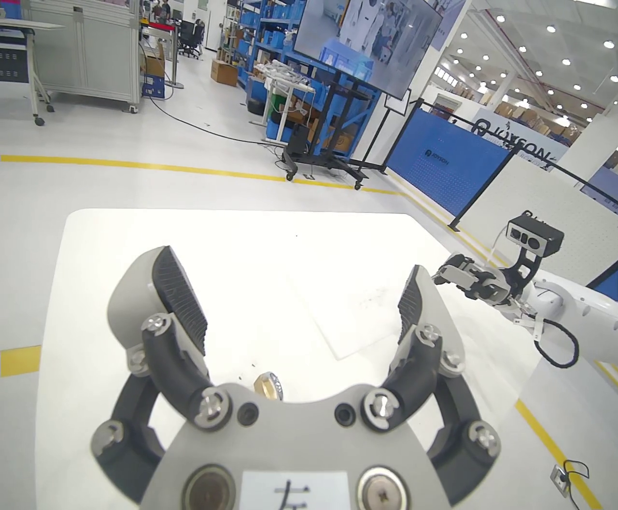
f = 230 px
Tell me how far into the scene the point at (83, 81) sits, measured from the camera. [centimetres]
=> It's about 183.6 centimetres away.
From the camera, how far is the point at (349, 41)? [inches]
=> It's about 70.1 inches away.
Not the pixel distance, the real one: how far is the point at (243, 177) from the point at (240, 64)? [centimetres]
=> Estimated: 366.9 centimetres.
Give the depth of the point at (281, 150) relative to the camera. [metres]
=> Roughly 2.712 metres.
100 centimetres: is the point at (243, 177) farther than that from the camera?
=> yes
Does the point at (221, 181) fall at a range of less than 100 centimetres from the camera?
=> no
